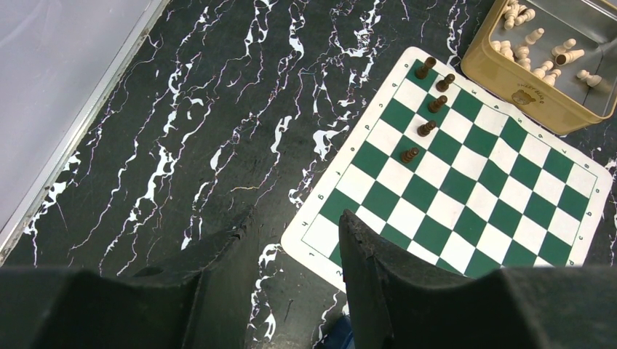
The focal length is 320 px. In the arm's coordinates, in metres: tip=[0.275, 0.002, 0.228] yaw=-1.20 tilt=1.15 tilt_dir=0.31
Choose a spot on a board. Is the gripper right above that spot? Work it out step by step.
Board: pixel (491, 203)
Going straight down, the gripper lands at: (275, 242)
Gap right in the picture ≈ 0.272 m
Gap up in the picture ≈ 0.050 m
Picture right, in the arm's axes = (cos(yaw), sin(yaw)) = (cos(-1.20), sin(-1.20)) = (0.362, -0.932)
Picture up, in the arm's axes = (-sin(yaw), cos(yaw)) = (0.932, 0.362)
Move = gap right · picture right + gap up · picture up = 0.272 · (0.362, -0.932) + 0.050 · (0.932, 0.362) = (0.145, -0.235) m
Target = tip + move = (0.275, 0.002) + (0.145, -0.235) = (0.420, -0.233) m
Distance to move = √(0.145² + (-0.235)²) = 0.276 m
Lined up (within 0.02 m)? 0.276 ≥ 0.02, so no
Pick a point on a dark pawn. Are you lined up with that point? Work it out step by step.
Dark pawn: pixel (429, 63)
Going straight down, the gripper lands at: (275, 242)
Gap right in the picture ≈ 0.189 m
Gap up in the picture ≈ 0.224 m
Picture right, in the arm's axes = (cos(yaw), sin(yaw)) = (cos(-1.20), sin(-1.20)) = (0.362, -0.932)
Picture up, in the arm's axes = (-sin(yaw), cos(yaw)) = (0.932, 0.362)
Move = gap right · picture right + gap up · picture up = 0.189 · (0.362, -0.932) + 0.224 · (0.932, 0.362) = (0.277, -0.095) m
Target = tip + move = (0.275, 0.002) + (0.277, -0.095) = (0.552, -0.093) m
Distance to move = √(0.277² + (-0.095)²) = 0.293 m
Lined up (within 0.02 m)? 0.293 ≥ 0.02, so no
